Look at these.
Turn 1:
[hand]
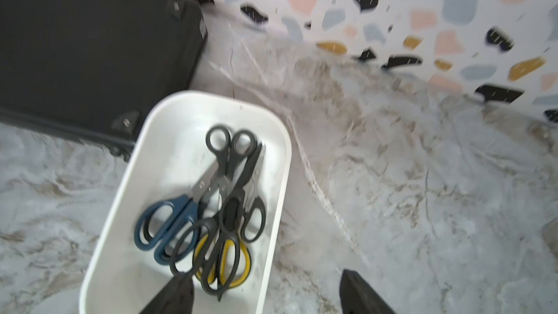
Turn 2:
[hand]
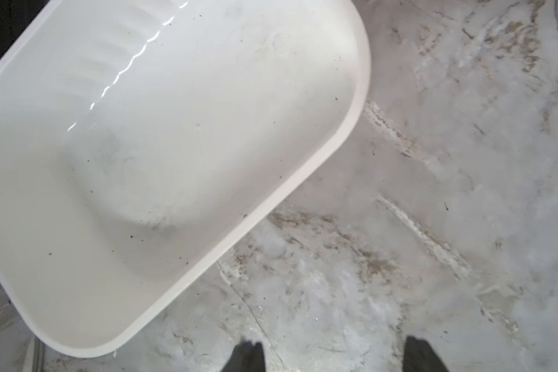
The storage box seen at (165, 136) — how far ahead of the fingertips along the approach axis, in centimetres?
18.1
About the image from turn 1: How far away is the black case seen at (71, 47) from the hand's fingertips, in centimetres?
35.0
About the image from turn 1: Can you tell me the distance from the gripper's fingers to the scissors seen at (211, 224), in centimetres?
18.5
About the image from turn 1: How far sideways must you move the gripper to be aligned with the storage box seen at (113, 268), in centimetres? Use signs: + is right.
-16.3
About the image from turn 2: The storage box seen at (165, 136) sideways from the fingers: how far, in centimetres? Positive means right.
-12.3
